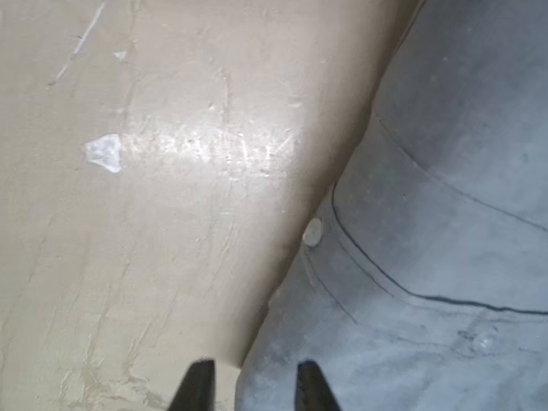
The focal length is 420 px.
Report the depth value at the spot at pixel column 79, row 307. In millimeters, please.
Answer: about 225 mm
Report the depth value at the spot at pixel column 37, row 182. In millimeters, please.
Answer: about 183 mm
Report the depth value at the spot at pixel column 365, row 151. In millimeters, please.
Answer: about 178 mm
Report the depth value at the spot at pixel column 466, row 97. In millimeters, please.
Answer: about 143 mm
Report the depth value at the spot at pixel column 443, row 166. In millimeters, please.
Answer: about 153 mm
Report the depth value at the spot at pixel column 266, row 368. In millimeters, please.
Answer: about 226 mm
